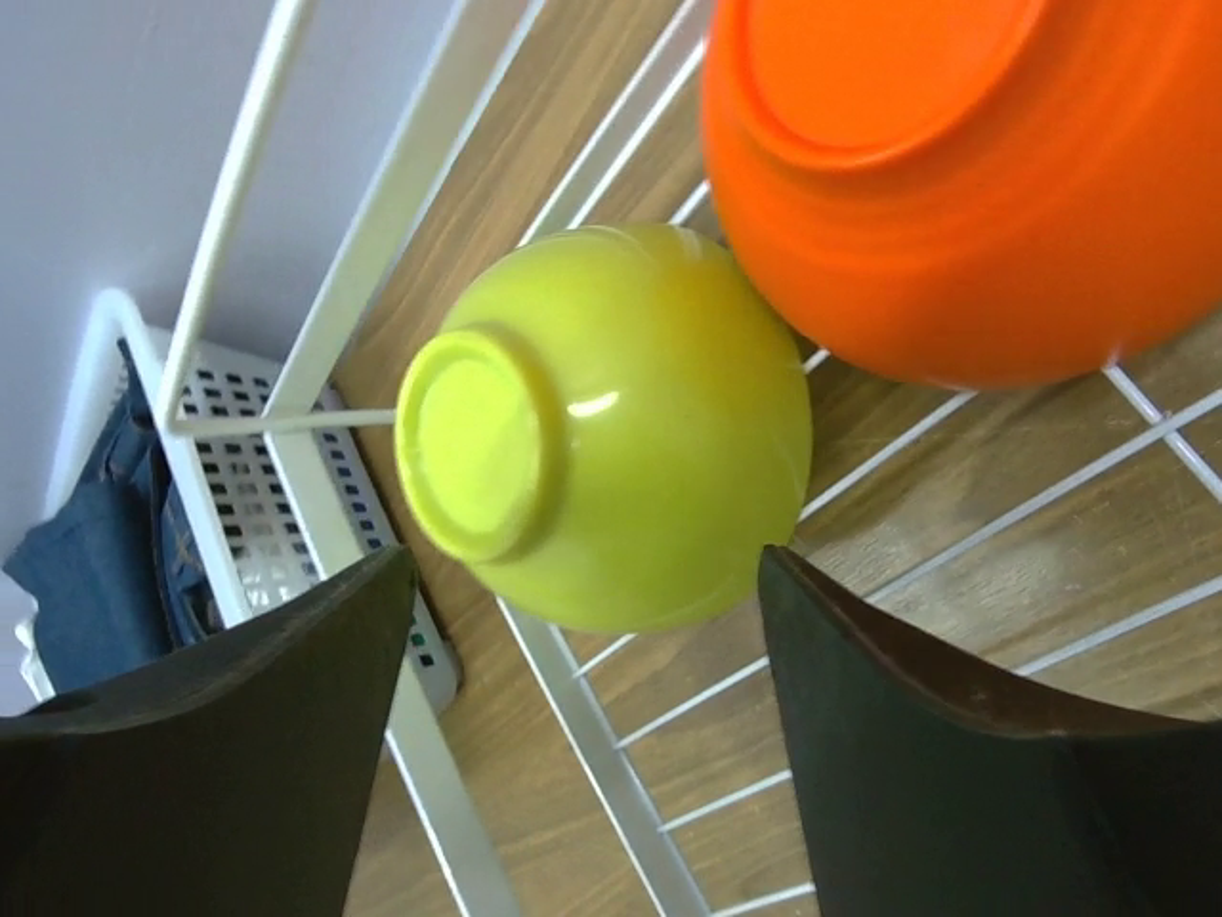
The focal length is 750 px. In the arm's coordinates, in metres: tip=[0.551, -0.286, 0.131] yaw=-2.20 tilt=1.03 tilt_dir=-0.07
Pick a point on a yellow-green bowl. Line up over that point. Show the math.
Yellow-green bowl: pixel (604, 419)
Where the gripper would land: (637, 550)
Offset right in the picture ≈ -0.001 m
Offset up in the picture ≈ 0.029 m
Picture right, in the arm's axes = (cos(yaw), sin(yaw)) = (cos(-2.20), sin(-2.20)) = (-0.589, -0.808)
Picture up, in the arm's axes = (-sin(yaw), cos(yaw)) = (0.808, -0.589)
Move = offset right × picture right + offset up × picture up = -0.001 × (-0.589, -0.808) + 0.029 × (0.808, -0.589) = (0.024, -0.016) m
New position = tip + move = (0.551, -0.286) + (0.024, -0.016) = (0.575, -0.302) m
Distance to move = √(0.024² + (-0.016)²) = 0.029 m
Lined up before the move (within 0.02 m)? 0.029 ≥ 0.02, so no
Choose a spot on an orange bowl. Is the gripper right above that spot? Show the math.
Orange bowl: pixel (969, 191)
Where the gripper would land: (637, 550)
Offset right in the picture ≈ 0.068 m
Offset up in the picture ≈ 0.062 m
Picture right, in the arm's axes = (cos(yaw), sin(yaw)) = (cos(-2.20), sin(-2.20)) = (-0.589, -0.808)
Picture up, in the arm's axes = (-sin(yaw), cos(yaw)) = (0.808, -0.589)
Move = offset right × picture right + offset up × picture up = 0.068 × (-0.589, -0.808) + 0.062 × (0.808, -0.589) = (0.010, -0.091) m
New position = tip + move = (0.551, -0.286) + (0.010, -0.091) = (0.561, -0.377) m
Distance to move = √(0.010² + (-0.091)²) = 0.092 m
Lined up (within 0.02 m)? 0.092 ≥ 0.02, so no
